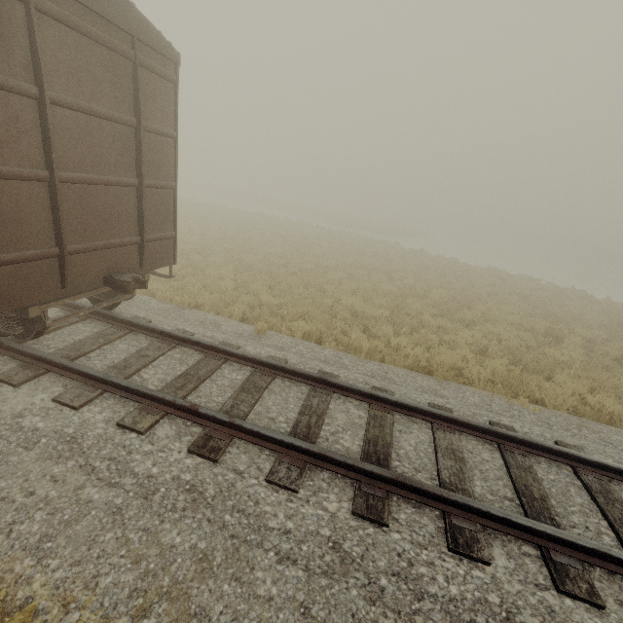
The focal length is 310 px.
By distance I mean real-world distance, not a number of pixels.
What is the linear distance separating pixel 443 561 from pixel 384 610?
28.9 inches

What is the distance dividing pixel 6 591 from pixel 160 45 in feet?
22.2

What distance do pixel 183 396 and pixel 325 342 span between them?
413 centimetres

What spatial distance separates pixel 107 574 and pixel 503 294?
59.2 ft

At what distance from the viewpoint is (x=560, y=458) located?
455 cm

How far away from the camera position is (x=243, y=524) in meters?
3.11

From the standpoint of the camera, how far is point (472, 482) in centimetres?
397

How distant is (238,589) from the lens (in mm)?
2660

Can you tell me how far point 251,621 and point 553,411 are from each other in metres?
6.58

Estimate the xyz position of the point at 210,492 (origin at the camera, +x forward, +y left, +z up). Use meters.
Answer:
(3.30, 1.07, -1.92)

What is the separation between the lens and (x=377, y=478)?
3.64 m

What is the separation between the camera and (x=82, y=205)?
432cm

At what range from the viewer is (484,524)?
11.1 feet

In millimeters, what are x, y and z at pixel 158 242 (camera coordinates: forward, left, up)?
(5949, 2928, 1311)

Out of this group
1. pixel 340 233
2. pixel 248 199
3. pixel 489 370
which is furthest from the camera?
pixel 248 199

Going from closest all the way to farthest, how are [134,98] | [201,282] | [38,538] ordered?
1. [38,538]
2. [134,98]
3. [201,282]

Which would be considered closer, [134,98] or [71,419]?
[71,419]

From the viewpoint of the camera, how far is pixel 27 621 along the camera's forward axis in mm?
2332

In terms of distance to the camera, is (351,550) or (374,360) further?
(374,360)

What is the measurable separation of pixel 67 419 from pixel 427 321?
966cm

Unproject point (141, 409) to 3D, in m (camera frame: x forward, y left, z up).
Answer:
(4.08, 2.22, -1.28)

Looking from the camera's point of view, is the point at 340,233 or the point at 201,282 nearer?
the point at 201,282

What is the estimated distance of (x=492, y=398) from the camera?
6.22 metres
